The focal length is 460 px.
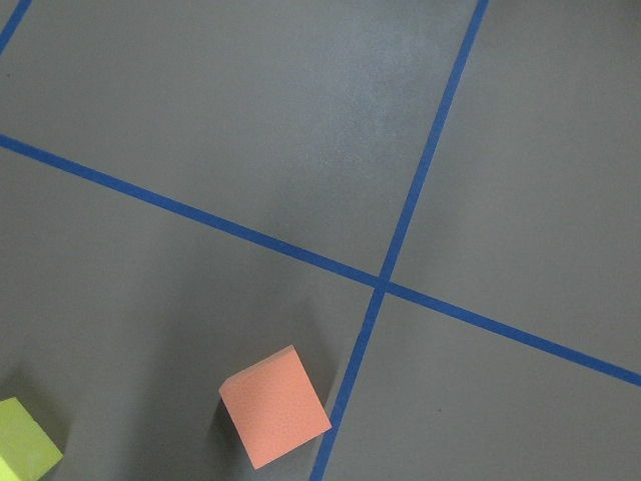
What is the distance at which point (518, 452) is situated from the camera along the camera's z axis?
39.2 centimetres

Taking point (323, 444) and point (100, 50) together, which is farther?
point (100, 50)

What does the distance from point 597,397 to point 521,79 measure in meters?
0.30

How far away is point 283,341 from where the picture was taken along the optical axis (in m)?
0.39

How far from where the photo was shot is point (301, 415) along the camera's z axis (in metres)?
0.33

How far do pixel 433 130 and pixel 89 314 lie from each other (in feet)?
1.13

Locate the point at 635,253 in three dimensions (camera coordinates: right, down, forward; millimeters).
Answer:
(293, 13, 428)

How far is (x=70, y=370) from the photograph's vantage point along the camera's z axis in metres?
0.38

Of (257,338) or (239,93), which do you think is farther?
(239,93)

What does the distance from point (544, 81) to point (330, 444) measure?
1.287 ft

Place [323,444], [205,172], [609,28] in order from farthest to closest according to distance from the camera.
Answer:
1. [609,28]
2. [205,172]
3. [323,444]

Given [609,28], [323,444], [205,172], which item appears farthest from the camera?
[609,28]

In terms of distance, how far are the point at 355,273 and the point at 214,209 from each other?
0.444 feet

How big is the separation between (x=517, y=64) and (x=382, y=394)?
1.110ft

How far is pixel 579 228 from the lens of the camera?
1.405ft

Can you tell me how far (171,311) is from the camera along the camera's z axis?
1.280ft

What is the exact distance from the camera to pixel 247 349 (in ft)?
1.28

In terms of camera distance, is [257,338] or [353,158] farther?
[353,158]

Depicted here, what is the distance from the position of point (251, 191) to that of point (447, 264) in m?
0.19

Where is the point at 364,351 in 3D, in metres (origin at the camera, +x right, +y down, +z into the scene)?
(0.037, 0.097, 0.397)

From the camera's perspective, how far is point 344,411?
0.39m

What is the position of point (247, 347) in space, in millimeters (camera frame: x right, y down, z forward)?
(-61, 92, 390)

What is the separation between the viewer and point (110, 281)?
1.281 feet
